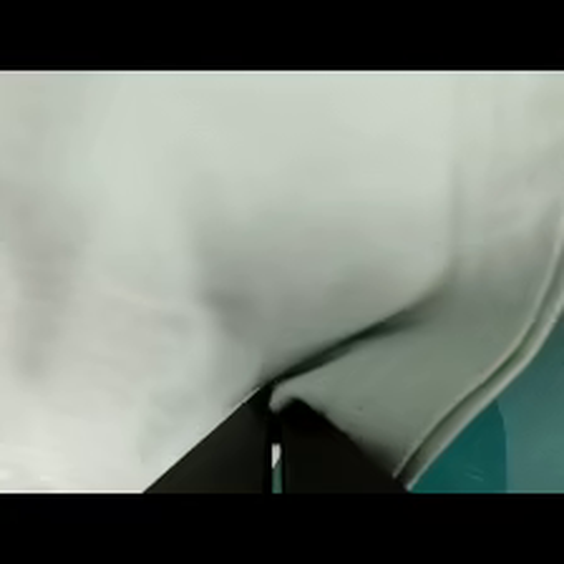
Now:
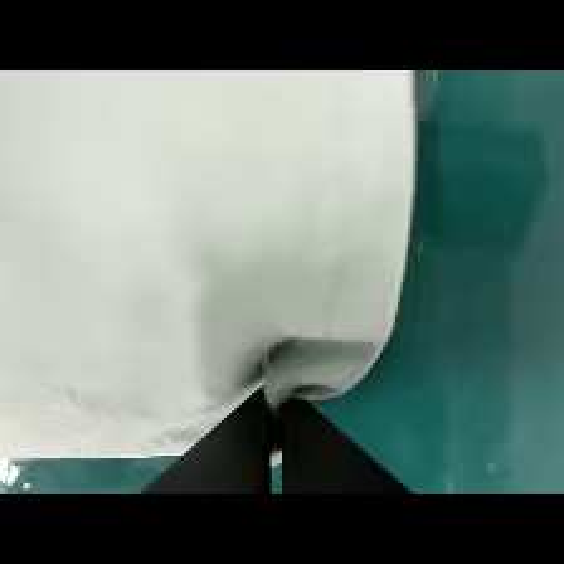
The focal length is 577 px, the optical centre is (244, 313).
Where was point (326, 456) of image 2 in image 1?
on the gripper
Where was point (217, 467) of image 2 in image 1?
on the gripper
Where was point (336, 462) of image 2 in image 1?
on the gripper
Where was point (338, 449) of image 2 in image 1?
on the gripper
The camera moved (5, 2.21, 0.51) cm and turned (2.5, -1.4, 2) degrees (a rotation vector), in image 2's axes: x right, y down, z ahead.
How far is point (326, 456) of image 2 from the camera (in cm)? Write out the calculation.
Same point in image 1: it moves with the camera, so can't triangulate
Estimated depth ≈ 11.9 cm
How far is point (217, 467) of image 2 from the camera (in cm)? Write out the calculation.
Same point in image 1: it moves with the camera, so can't triangulate
Estimated depth ≈ 11.4 cm
